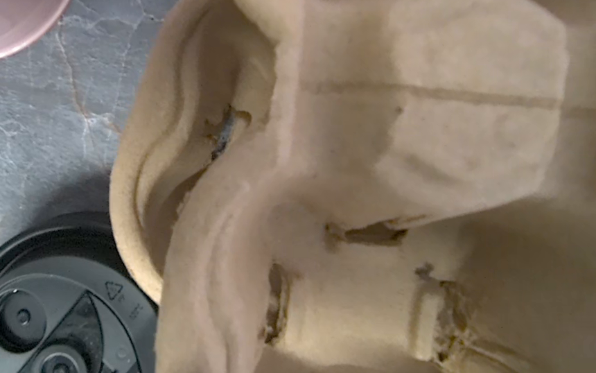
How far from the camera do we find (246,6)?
8.5cm

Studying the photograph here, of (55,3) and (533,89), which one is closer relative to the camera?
(533,89)

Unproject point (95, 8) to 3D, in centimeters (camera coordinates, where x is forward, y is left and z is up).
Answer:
(16.1, 7.5, 6.2)

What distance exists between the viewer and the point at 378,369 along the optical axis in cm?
13.7

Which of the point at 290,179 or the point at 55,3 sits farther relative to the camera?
the point at 55,3

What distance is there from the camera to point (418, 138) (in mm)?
89

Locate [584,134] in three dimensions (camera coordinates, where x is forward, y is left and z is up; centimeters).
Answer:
(10.1, -5.0, 0.9)

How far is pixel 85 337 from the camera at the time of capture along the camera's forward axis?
138mm

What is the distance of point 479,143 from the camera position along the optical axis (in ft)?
0.300

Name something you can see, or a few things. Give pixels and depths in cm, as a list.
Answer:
- lids (53, 350): 13.3 cm
- cardboard tray (447, 212): 9.4 cm

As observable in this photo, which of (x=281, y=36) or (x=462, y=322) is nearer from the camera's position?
(x=281, y=36)

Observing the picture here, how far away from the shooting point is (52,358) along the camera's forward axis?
0.442 feet

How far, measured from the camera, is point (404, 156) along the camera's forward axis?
0.089 metres

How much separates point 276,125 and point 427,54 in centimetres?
2.7

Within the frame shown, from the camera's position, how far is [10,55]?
0.508 feet

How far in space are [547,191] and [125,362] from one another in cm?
11.9

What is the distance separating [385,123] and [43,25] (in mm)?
133

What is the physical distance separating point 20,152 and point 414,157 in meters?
0.144
